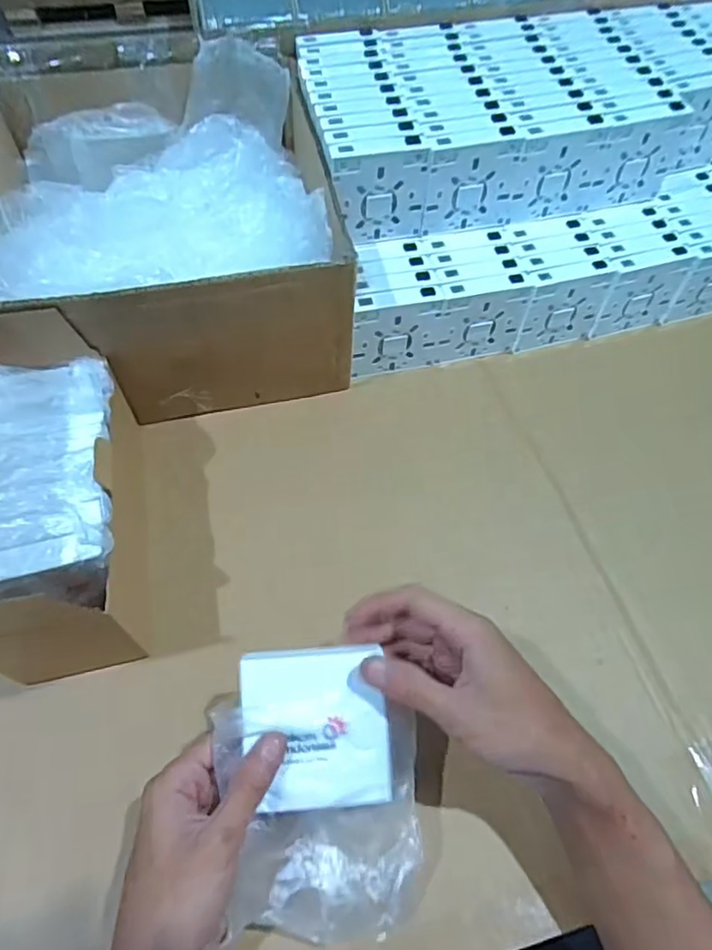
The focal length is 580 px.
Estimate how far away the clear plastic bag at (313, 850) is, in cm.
33.6
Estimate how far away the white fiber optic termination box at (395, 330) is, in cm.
54.9
